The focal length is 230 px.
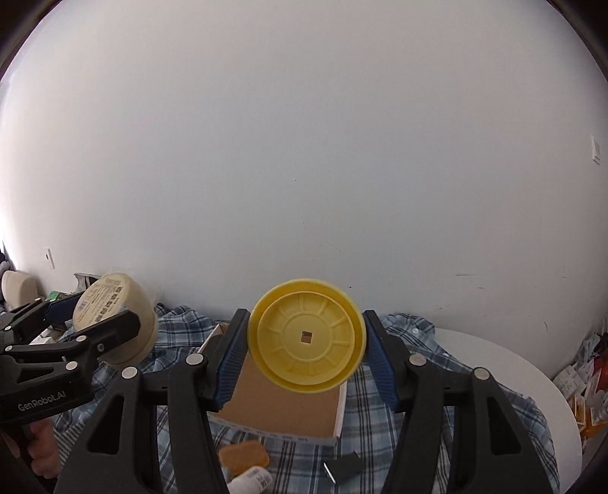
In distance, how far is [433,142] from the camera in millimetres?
333

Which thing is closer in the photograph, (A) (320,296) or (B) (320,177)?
(A) (320,296)

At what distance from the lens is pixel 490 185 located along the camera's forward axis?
1.106 feet

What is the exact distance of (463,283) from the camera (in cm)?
40.8

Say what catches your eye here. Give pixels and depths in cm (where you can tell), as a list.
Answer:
- white round table (505, 364)
- round yellow lid (307, 340): 10.4 cm
- orange case (243, 456)
- white bottle (254, 478)
- black block (344, 467)

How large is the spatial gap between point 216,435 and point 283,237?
0.35 m

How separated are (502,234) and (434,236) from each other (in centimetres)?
17.9

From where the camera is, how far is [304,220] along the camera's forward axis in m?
0.41

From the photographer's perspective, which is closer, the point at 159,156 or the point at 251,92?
the point at 251,92

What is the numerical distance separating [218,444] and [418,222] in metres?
0.48

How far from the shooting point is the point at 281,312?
0.11 m

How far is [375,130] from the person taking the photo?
1.129 feet

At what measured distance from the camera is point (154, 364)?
1.082ft

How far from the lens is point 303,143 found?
368mm

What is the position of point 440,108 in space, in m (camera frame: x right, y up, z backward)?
(0.247, 0.262, -0.307)

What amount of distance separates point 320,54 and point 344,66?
0.05 metres

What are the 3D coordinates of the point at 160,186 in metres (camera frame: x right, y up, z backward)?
(-0.309, 0.146, -0.424)
